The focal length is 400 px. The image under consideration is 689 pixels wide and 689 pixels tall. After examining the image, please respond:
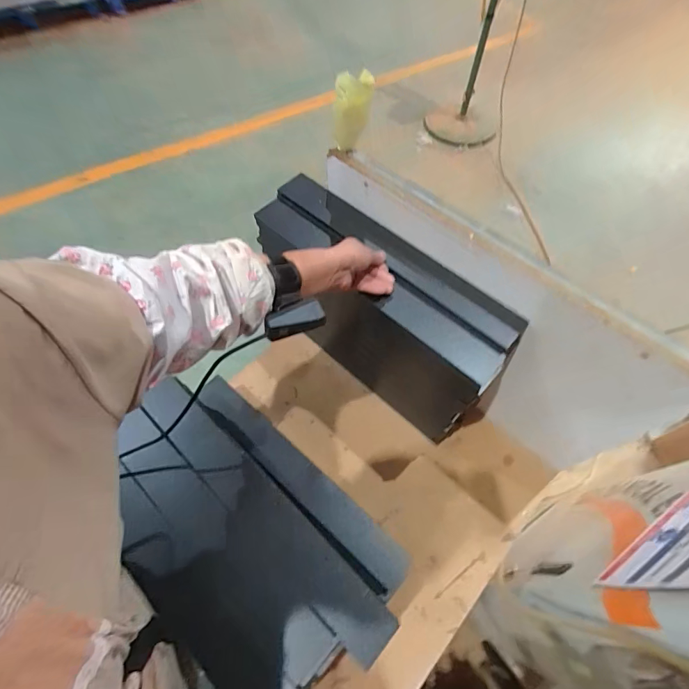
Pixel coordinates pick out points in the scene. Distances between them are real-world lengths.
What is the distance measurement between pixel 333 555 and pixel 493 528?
1.167 ft

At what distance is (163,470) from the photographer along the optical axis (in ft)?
1.755

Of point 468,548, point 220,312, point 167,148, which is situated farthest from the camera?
point 167,148

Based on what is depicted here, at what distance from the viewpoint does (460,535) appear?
70.8 centimetres

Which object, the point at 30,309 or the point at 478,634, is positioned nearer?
the point at 30,309

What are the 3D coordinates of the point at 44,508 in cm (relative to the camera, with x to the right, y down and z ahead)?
(-17.5, 9.6, 23.4)

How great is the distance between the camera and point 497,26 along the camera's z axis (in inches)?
75.94

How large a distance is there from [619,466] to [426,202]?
138.5 centimetres

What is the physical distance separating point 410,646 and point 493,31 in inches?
98.84

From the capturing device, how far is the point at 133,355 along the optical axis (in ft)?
1.052

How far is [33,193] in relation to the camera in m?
2.214

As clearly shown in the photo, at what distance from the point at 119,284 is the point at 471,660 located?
134.3 centimetres

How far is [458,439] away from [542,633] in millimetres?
394

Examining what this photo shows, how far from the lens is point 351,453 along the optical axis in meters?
0.782

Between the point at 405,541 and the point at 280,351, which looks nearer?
the point at 405,541

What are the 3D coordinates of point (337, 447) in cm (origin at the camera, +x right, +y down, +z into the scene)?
(-1.4, 20.3, 78.7)

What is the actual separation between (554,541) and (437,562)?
1.353 ft

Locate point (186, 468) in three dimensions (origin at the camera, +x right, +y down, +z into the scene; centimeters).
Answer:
(-21.4, 16.7, 54.1)

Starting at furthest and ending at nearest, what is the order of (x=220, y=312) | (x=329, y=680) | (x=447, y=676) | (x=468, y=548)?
(x=447, y=676) > (x=468, y=548) > (x=329, y=680) > (x=220, y=312)

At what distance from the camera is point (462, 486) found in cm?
75.2

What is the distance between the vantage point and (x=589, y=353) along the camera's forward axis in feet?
1.705

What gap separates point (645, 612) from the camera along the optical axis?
0.457m
